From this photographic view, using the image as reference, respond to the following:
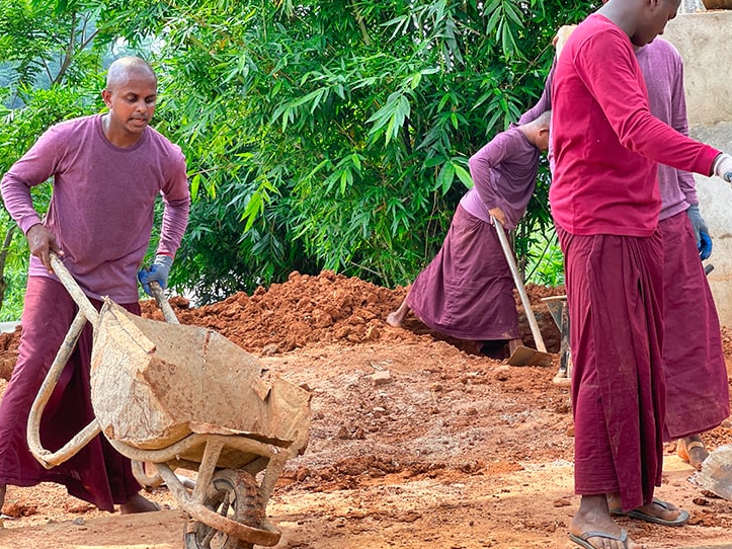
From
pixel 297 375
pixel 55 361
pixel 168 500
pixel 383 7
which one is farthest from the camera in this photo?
pixel 383 7

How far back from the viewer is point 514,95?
836 centimetres

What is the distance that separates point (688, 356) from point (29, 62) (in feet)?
36.4

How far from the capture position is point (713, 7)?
24.4 feet

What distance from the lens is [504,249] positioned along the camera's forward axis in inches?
281

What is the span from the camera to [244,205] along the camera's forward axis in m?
10.4

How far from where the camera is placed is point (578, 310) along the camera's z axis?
11.8 ft

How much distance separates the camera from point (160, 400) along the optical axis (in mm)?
3565

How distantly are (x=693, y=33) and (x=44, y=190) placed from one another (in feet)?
24.8

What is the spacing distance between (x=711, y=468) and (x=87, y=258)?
2.44m

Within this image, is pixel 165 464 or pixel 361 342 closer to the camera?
pixel 165 464

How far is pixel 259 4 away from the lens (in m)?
9.07

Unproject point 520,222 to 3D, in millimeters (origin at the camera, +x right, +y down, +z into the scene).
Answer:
(1270, -427, 9130)

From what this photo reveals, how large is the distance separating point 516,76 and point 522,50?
201 millimetres

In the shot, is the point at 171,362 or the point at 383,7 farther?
the point at 383,7

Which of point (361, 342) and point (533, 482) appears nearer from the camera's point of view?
point (533, 482)

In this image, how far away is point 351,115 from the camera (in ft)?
29.1

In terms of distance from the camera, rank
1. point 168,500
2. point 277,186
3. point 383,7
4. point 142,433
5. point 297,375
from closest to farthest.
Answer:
point 142,433 → point 168,500 → point 297,375 → point 383,7 → point 277,186

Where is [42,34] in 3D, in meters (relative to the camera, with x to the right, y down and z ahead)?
(-3.90, -2.89, 13.46)

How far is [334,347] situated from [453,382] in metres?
1.18

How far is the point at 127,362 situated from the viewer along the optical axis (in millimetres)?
3375

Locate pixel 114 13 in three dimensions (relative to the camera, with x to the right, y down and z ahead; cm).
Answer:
(-245, -255, 1091)

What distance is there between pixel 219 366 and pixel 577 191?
1.35m
